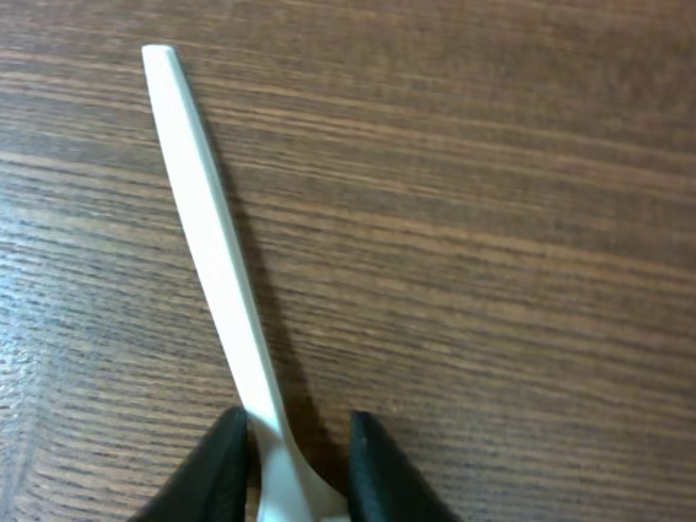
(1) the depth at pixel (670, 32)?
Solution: Approximately 0.128 m.
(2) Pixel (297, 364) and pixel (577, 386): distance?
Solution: approx 0.062 m
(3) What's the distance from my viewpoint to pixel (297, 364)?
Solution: It's 0.104 m away.
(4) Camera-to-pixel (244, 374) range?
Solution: Its depth is about 0.099 m.
